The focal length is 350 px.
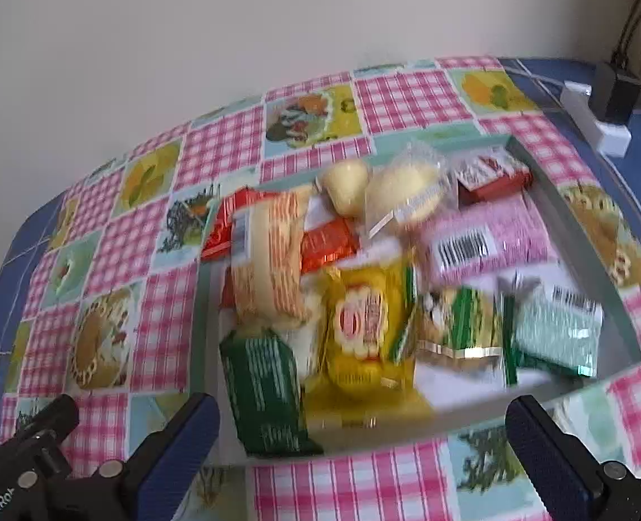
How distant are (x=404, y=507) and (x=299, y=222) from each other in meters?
0.188

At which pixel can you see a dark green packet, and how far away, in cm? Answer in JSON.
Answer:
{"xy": [264, 393], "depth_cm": 18.5}

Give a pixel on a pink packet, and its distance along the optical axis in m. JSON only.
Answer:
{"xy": [489, 239], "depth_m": 0.203}

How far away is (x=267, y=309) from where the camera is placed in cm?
19.9

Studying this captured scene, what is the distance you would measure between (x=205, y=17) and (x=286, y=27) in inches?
4.55

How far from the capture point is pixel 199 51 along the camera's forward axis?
414mm

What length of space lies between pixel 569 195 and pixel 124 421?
1.439ft

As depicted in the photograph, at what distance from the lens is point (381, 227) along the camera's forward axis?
230 millimetres

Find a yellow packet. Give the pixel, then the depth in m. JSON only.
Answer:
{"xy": [365, 326], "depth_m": 0.182}

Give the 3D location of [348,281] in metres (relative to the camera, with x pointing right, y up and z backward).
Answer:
(0.017, -0.013, -0.205)

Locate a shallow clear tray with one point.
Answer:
(587, 247)

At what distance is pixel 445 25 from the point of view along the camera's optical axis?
39.2 centimetres

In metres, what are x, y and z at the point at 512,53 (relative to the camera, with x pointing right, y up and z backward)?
(0.287, 0.339, -0.412)

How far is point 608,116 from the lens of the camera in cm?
24.5

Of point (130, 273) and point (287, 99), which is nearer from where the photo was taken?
point (130, 273)

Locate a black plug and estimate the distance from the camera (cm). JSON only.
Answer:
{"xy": [607, 112], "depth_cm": 24.3}

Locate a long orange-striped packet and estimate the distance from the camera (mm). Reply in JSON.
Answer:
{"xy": [269, 264], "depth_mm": 202}

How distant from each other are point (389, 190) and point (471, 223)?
5.9 centimetres

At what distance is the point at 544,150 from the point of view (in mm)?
287

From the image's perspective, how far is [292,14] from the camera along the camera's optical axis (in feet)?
1.263

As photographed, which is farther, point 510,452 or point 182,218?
point 182,218

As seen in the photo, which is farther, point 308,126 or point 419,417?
point 308,126

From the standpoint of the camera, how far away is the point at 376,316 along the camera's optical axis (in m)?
0.184
